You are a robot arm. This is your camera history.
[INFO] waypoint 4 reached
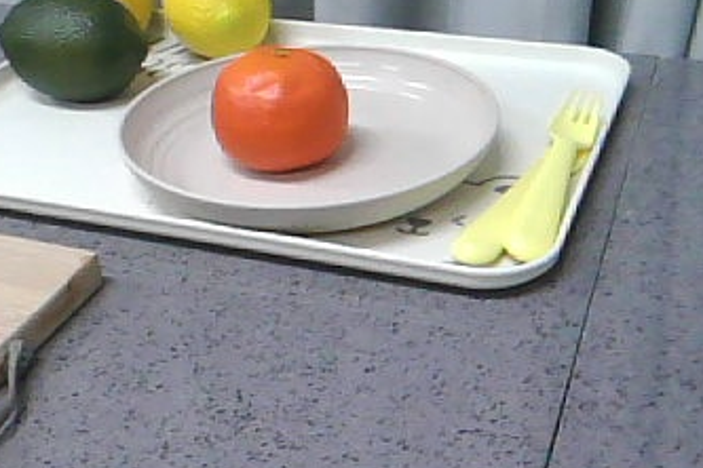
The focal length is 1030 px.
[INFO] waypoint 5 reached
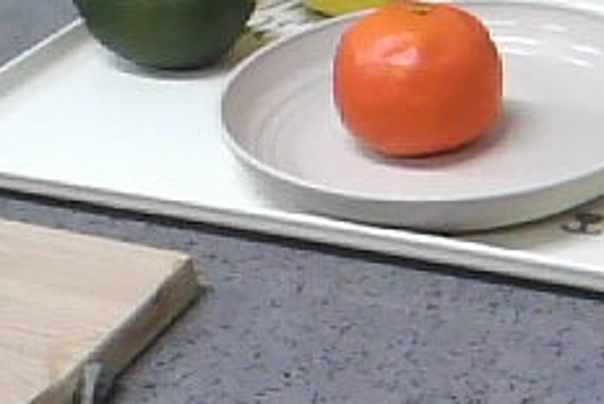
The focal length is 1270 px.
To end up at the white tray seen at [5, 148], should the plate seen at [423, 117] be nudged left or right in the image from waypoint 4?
Left.

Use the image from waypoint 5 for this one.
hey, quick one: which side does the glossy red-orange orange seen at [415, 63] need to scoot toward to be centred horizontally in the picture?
Left.

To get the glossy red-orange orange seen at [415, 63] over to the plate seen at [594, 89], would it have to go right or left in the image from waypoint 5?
Right.

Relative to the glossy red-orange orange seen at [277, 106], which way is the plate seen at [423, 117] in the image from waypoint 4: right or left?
Right.

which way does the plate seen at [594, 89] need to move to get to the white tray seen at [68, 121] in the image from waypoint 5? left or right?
Left.

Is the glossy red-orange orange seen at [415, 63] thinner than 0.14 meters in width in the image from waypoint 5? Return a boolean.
True

